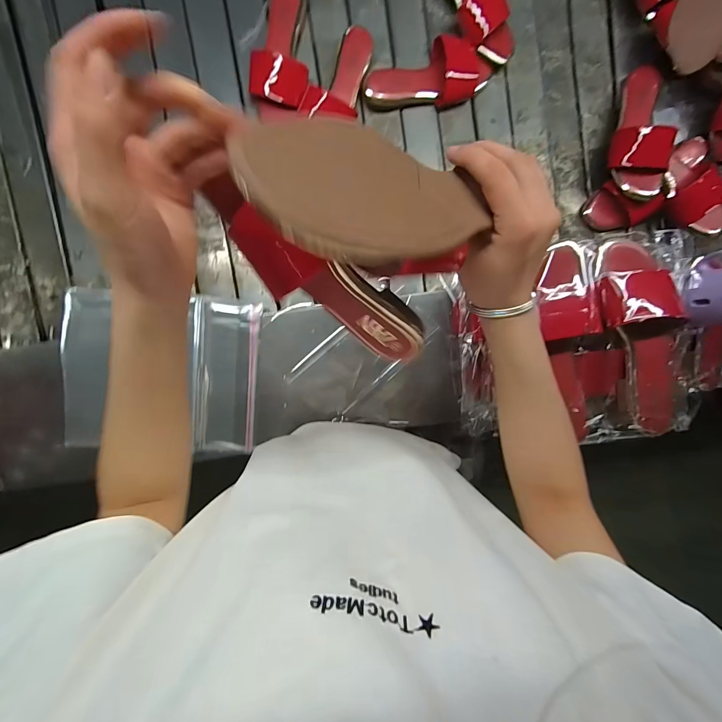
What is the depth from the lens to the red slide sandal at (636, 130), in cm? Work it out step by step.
Edge pixels: (657, 71), (629, 197)
Actual size across the view ≈ 22.7 cm
Size in pixels = √((657 − 629)² + (197 − 71)²) = 129 px
Focal length ≈ 340 px
Depth = focal length × actual size / size in pixels = 340 × 22.7 / 129 = 59.8 cm
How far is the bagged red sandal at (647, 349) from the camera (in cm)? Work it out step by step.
Edge pixels: (625, 238), (668, 432)
Actual size across the view ≈ 22.7 cm
Size in pixels = √((668 − 625)² + (432 − 238)²) = 199 px
Depth = focal length × actual size / size in pixels = 340 × 22.7 / 199 = 38.8 cm
